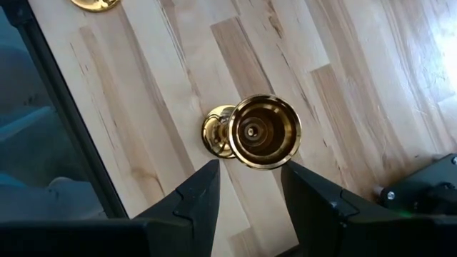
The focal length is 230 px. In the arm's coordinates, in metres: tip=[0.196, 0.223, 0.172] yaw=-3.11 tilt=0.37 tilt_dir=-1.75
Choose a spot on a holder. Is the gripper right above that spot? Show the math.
Holder: at (264, 131)
Where the gripper would land: (255, 167)
Gap right in the image ≈ 0.004 m
Gap up in the image ≈ 0.017 m
Image right, in the arm's axes = (cos(yaw), sin(yaw)) = (cos(-3.11), sin(-3.11)) = (-1.000, -0.032)
Image up, in the arm's axes = (-sin(yaw), cos(yaw)) = (0.032, -1.000)
Move = gap right × image right + gap up × image up = 0.004 × (-1.000, -0.032) + 0.017 × (0.032, -1.000) = (-0.003, -0.017) m
New position = tip + move = (0.196, 0.223) + (-0.003, -0.017) = (0.193, 0.206) m
Distance to move = √((-0.003)² + (-0.017)²) = 0.017 m
Lined up (within 0.02 m)? 0.017 < 0.02, so yes
